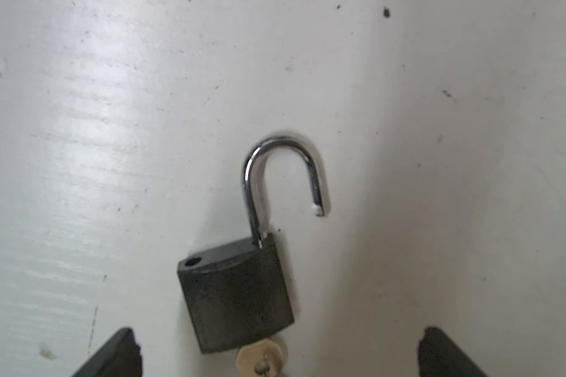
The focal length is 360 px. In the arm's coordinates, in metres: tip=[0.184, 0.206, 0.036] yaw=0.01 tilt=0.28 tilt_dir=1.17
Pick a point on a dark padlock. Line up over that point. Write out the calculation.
Dark padlock: at (230, 279)
Where the gripper would land: (269, 300)
Error right in the picture ≈ -0.012 m
Error up in the picture ≈ 0.008 m
Picture right, in the arm's axes = (cos(yaw), sin(yaw)) = (cos(0.01), sin(0.01)) = (1.000, 0.010)
Picture up, in the arm's axes = (-sin(yaw), cos(yaw)) = (-0.010, 1.000)
Move = error right × picture right + error up × picture up = -0.012 × (1.000, 0.010) + 0.008 × (-0.010, 1.000) = (-0.012, 0.008) m
Target = tip + move = (0.184, 0.206) + (-0.012, 0.008) = (0.172, 0.214) m
Length of the move = √((-0.012)² + 0.008²) = 0.014 m
Lined up before moving (within 0.02 m)? 0.014 < 0.02, so yes
